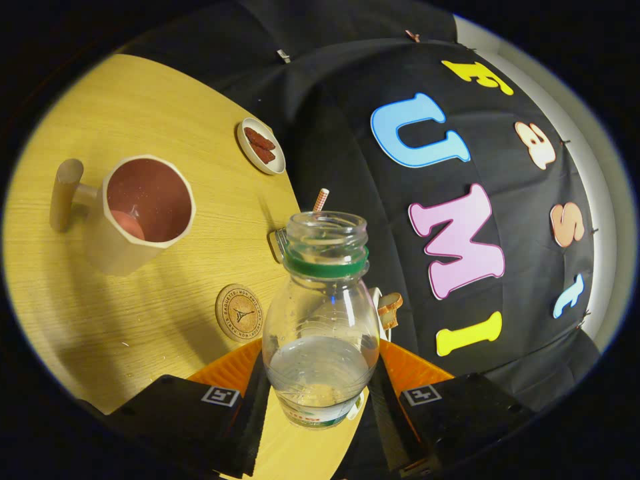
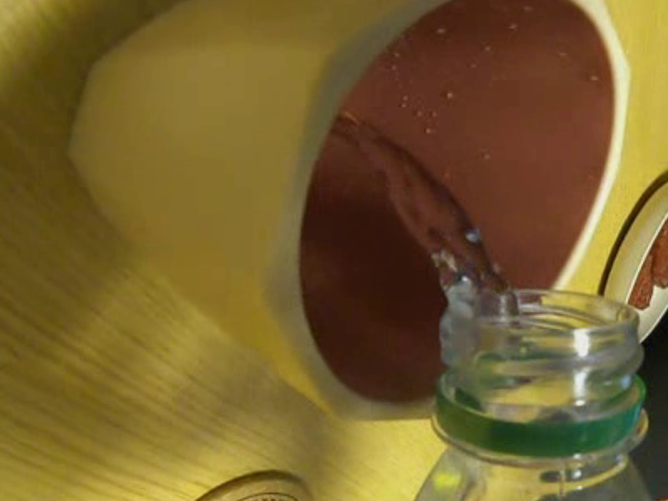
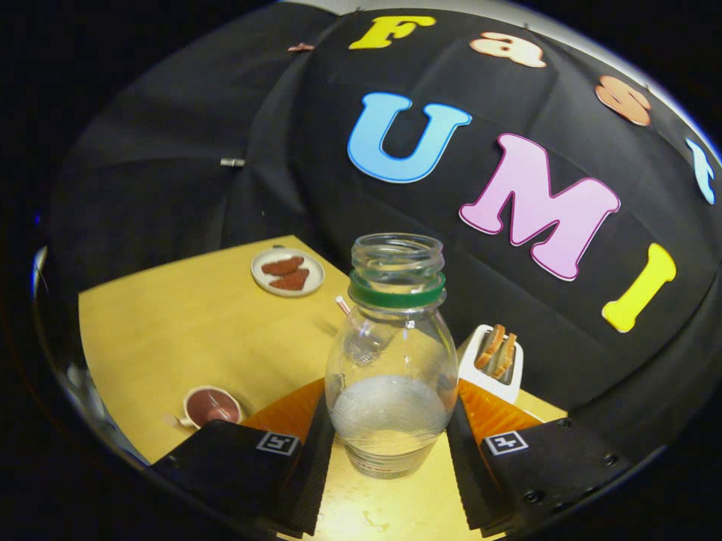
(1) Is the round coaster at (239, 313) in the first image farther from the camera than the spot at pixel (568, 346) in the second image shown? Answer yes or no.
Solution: Yes
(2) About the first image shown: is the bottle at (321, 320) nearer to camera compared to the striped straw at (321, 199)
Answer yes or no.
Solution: Yes
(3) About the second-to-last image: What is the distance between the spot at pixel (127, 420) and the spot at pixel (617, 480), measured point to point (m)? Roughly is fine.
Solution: 0.15 m
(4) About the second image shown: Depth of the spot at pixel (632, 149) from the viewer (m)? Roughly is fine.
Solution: 0.38 m
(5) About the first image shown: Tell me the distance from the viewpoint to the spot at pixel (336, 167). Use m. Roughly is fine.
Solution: 0.67 m
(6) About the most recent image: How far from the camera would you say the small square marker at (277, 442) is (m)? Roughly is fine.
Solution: 0.07 m
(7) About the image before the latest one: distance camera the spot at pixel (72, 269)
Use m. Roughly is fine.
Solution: 0.14 m
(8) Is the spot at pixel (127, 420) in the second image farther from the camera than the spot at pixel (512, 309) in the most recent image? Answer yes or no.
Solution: No
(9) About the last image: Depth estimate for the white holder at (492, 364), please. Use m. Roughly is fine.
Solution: 0.33 m
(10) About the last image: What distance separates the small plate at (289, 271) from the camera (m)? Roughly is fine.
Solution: 0.67 m
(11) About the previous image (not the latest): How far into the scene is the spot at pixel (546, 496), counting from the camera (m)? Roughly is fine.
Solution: 0.07 m
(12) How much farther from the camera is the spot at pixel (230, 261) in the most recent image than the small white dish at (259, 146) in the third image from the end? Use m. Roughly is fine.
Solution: 0.13 m
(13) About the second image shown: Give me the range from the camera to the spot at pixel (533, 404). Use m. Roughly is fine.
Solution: 0.07 m
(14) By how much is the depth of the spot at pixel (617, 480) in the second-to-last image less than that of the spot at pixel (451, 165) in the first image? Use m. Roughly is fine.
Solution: 0.49 m
